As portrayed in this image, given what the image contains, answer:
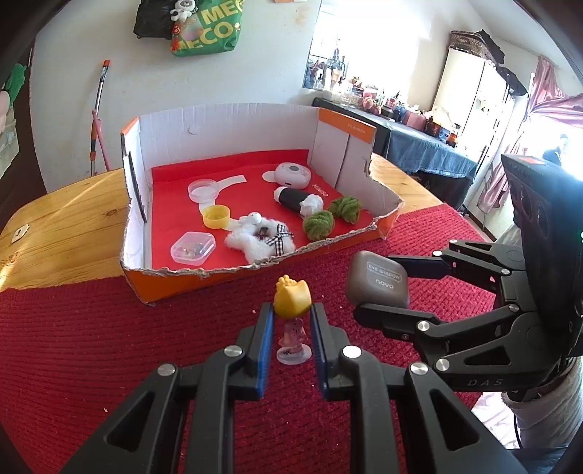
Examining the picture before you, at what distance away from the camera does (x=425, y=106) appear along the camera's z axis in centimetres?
132.2

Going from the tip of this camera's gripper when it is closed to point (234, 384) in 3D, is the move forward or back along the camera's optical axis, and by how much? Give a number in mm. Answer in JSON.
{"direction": "back", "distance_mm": 65}

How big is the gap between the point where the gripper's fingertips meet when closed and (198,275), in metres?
0.064

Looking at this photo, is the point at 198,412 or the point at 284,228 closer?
the point at 198,412

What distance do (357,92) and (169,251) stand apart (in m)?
1.403

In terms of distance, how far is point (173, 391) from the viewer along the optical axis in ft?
0.186

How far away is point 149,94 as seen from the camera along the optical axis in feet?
2.525

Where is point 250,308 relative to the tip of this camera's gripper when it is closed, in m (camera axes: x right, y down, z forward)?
(-0.032, 0.008, 0.040)

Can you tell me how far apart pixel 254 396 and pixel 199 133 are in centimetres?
30.9

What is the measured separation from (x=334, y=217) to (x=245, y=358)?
20.4 centimetres

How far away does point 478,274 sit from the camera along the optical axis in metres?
0.119

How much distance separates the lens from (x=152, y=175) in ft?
0.843

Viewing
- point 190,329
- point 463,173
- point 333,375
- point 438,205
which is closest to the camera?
point 333,375

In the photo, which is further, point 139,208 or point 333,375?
point 139,208

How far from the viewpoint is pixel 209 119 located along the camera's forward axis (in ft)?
0.822

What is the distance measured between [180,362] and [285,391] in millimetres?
75

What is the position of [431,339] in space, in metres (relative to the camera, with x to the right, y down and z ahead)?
(0.074, 0.046, 0.096)

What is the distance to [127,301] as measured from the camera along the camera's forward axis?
0.149 m

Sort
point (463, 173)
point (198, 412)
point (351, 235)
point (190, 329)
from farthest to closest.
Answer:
point (463, 173), point (351, 235), point (190, 329), point (198, 412)

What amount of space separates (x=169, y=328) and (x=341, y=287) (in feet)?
0.497

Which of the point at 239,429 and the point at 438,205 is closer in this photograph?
the point at 239,429

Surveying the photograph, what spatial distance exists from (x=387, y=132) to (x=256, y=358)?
96.2cm

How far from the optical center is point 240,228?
0.204 metres

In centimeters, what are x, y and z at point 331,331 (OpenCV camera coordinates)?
(1.8, 3.5, 9.5)

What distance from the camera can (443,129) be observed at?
109.5 centimetres

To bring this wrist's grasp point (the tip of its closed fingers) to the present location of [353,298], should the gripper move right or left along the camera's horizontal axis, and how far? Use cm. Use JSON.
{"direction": "right", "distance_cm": 3.9}

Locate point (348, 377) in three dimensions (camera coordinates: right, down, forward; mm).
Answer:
(20, 45, 70)
